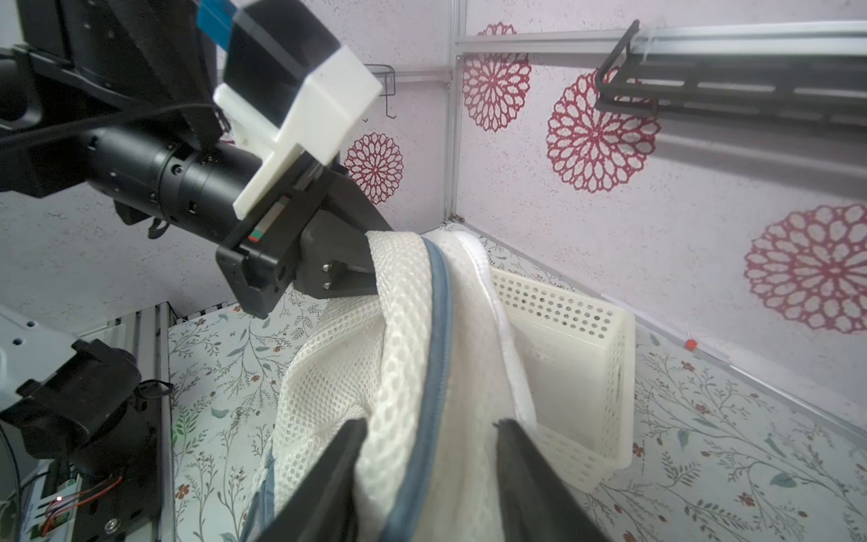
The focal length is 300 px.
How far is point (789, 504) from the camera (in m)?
0.338
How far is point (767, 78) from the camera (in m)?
0.351
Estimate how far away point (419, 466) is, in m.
0.074
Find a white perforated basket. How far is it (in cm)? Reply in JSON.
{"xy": [573, 332], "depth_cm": 53.0}
